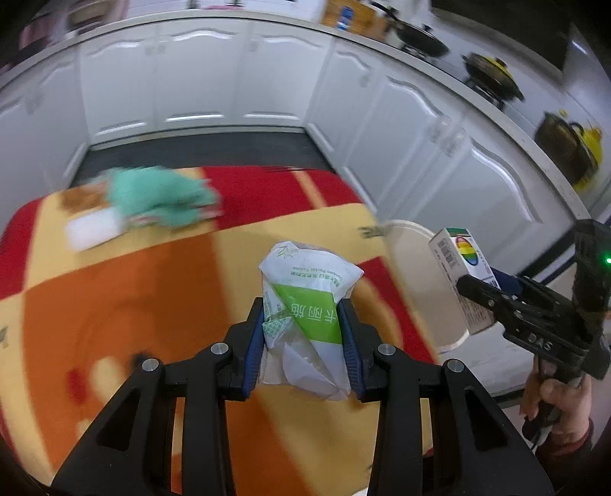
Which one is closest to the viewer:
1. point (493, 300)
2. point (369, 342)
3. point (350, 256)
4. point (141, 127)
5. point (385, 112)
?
point (369, 342)

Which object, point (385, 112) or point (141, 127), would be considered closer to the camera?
point (385, 112)

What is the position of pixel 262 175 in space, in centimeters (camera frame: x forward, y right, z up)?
(29.8, -5.4, 9.9)

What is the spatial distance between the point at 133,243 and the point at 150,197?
0.06 metres

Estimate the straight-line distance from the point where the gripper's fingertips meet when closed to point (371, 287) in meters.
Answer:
0.14

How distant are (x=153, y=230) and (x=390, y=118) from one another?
89.5 cm

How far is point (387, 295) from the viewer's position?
0.799 ft

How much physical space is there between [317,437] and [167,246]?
0.22 metres

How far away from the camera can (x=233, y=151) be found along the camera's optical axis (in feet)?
3.76

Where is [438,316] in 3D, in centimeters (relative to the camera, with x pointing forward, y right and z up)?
(44.6, 30.2, -15.0)

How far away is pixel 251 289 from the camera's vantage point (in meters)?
0.21

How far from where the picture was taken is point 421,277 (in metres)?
0.50

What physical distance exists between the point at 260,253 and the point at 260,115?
4.221 feet

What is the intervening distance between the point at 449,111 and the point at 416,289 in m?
0.56

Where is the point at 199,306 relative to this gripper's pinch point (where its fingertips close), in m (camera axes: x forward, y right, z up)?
(0.053, -0.088, -0.014)

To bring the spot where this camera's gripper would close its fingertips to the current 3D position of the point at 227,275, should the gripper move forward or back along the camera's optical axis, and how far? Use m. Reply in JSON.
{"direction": "forward", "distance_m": 0.077}

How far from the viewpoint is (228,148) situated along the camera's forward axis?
114.7cm

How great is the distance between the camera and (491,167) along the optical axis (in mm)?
463

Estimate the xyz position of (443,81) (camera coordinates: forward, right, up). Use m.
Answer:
(0.486, 0.434, 0.517)

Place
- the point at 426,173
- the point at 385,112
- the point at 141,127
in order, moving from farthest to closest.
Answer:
the point at 141,127, the point at 385,112, the point at 426,173

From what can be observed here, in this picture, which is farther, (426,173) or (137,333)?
(426,173)

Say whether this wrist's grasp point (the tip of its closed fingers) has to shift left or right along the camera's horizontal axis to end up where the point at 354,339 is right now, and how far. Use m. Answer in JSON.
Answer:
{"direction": "right", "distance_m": 0.021}

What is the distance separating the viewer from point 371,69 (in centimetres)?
76.2

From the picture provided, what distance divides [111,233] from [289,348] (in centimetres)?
19.5

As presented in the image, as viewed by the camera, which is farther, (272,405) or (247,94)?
(247,94)

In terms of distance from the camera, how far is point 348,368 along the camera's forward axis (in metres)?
0.09

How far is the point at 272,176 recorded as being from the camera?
302 mm
